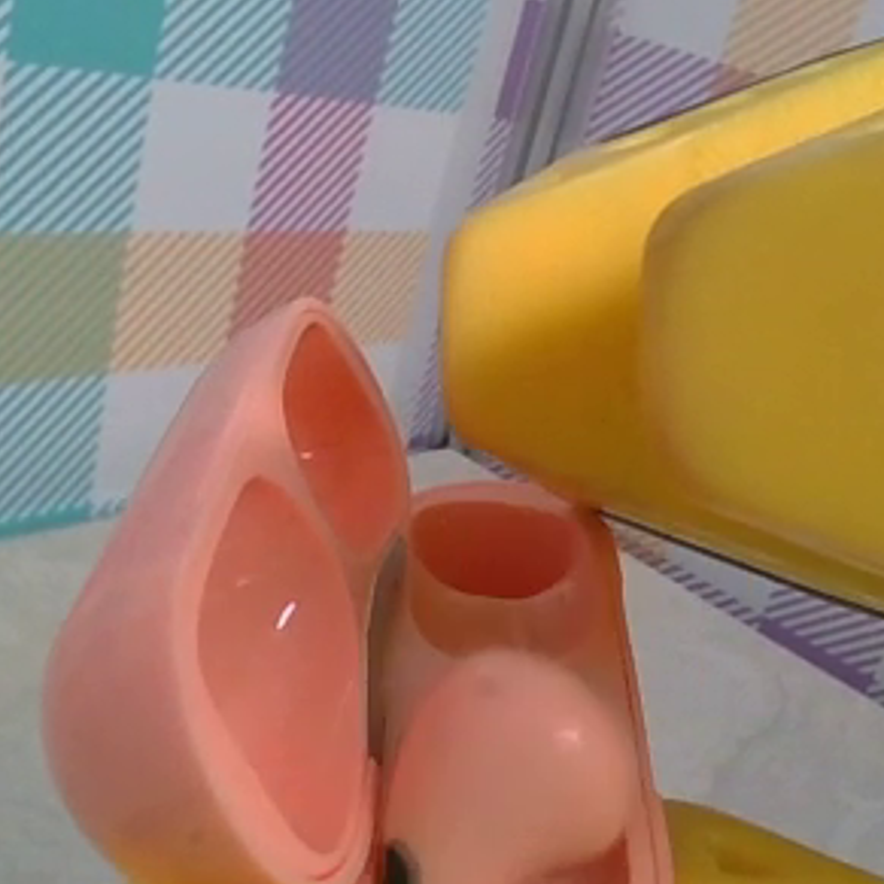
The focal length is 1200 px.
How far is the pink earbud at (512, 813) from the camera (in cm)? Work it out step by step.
True span ≈ 1.3 cm
Opposite edges: (391, 773), (610, 846)
Span in the image = √((610 - 391)² + (846 - 773)²) = 231 px
Depth = focal length · true span / span in the image = 1200 · 1.3 / 231 = 6.8 cm
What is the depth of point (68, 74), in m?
0.613
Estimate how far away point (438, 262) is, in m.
0.910
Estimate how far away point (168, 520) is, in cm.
6.8
